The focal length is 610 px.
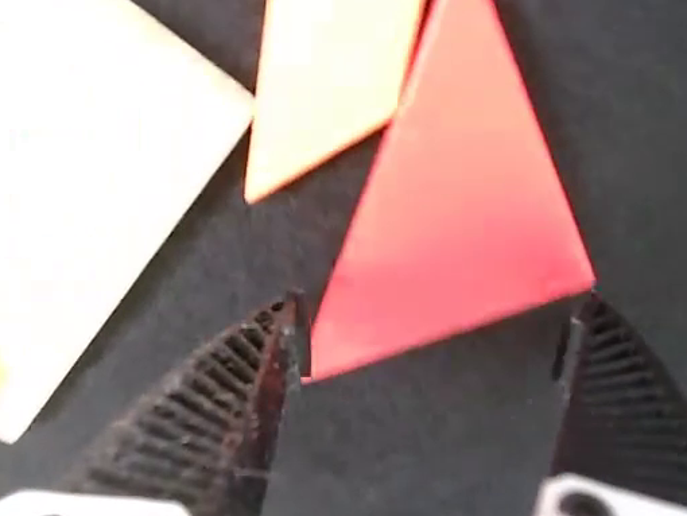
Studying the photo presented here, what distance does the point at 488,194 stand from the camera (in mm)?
122

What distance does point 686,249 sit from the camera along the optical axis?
13.1 cm

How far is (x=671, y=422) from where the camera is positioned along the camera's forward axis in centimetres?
9.0

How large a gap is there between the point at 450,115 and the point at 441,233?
2.6 centimetres

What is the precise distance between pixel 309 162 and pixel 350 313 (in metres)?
0.04

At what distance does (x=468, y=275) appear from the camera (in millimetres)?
133

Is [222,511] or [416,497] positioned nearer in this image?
[222,511]

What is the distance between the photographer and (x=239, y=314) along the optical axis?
0.15 m

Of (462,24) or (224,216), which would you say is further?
(224,216)

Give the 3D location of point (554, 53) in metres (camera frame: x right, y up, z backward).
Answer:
(0.039, 0.038, -0.111)

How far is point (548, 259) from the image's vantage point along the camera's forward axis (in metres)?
0.13

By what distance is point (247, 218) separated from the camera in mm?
134

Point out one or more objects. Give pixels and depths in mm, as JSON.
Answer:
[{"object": "orange parallelogram", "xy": [334, 42], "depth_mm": 106}, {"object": "red triangle", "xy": [457, 209], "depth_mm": 125}]

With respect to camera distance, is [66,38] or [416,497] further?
[416,497]

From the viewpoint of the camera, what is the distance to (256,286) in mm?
144

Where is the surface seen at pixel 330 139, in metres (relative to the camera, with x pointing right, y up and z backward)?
(-0.002, 0.023, -0.116)

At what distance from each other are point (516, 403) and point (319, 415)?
0.05 m

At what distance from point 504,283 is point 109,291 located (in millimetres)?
91
